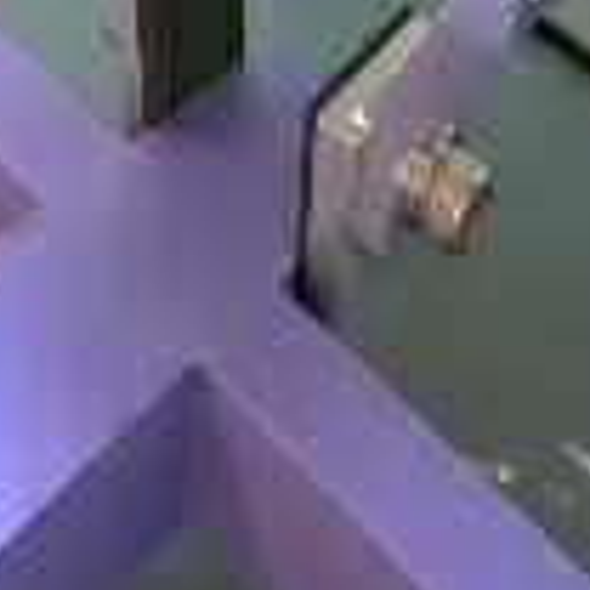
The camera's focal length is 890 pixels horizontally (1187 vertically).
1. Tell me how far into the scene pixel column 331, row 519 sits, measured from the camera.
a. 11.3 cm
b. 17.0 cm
a
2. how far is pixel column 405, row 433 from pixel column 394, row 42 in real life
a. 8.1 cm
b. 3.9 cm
b
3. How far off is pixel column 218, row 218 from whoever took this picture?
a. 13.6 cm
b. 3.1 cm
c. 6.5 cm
a
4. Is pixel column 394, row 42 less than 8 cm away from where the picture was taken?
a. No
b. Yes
a
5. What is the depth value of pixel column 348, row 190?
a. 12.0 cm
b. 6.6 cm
a
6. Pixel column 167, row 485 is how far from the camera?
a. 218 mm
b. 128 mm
b
